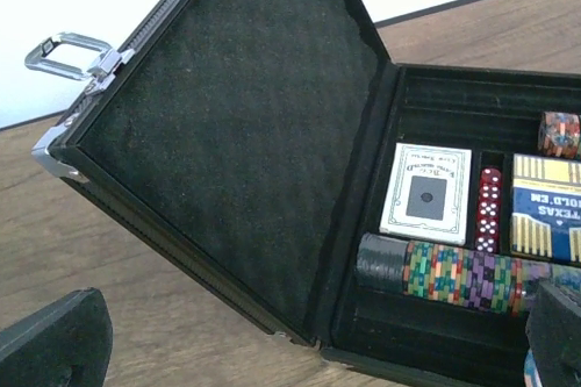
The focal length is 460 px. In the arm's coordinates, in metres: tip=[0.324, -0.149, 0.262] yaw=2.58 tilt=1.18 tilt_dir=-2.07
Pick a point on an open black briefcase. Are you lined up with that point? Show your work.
Open black briefcase: pixel (231, 134)
Spot straight below the gripper: below the image
Error right in the image ≈ -0.068 m
Error up in the image ≈ 0.159 m
Image right, in the arm's axes = (cos(yaw), sin(yaw)) = (cos(2.58), sin(2.58)) = (-0.846, 0.533)
Image up, in the arm's axes = (-sin(yaw), cos(yaw)) = (-0.533, -0.846)
Move = error right × image right + error up × image up = -0.068 × (-0.846, 0.533) + 0.159 × (-0.533, -0.846) = (-0.027, -0.171) m
Goal = tip + move = (0.324, -0.149) + (-0.027, -0.171) = (0.297, -0.320) m
Length of the move = √((-0.027)² + (-0.171)²) = 0.173 m
Lined up (within 0.02 m)? 0.173 ≥ 0.02, so no
